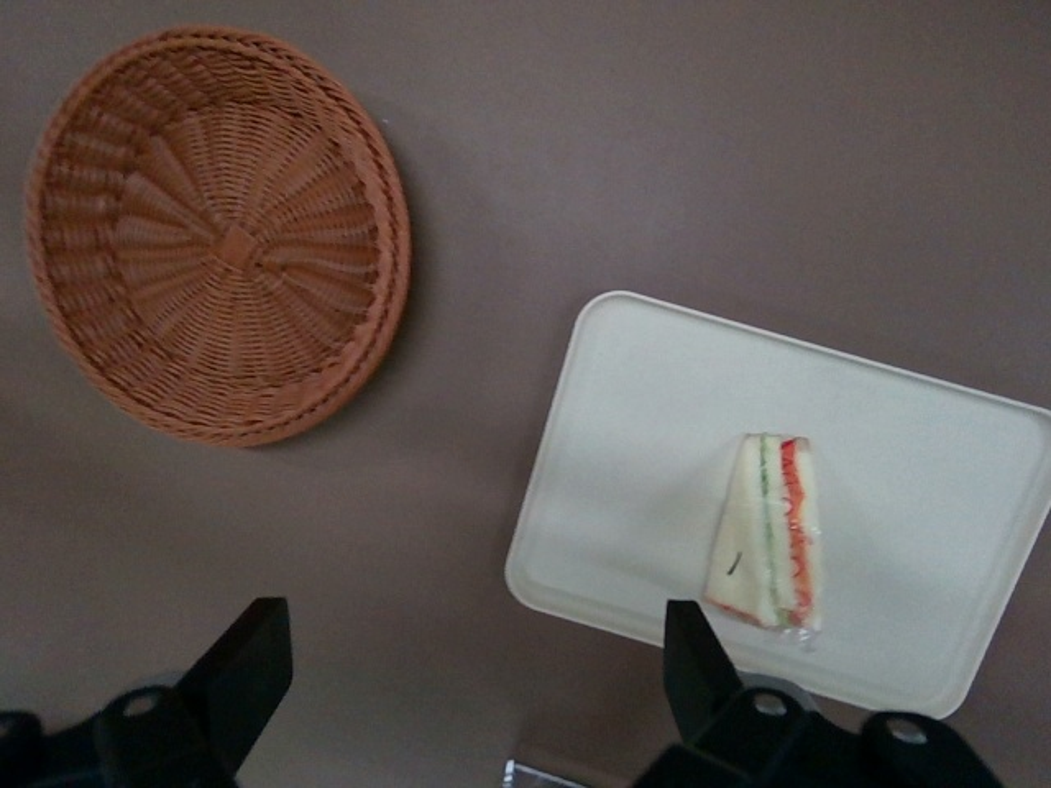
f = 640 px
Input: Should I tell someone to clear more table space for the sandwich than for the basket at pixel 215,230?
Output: No.
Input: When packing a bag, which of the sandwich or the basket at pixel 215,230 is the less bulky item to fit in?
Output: The sandwich.
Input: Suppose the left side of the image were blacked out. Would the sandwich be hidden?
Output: No.
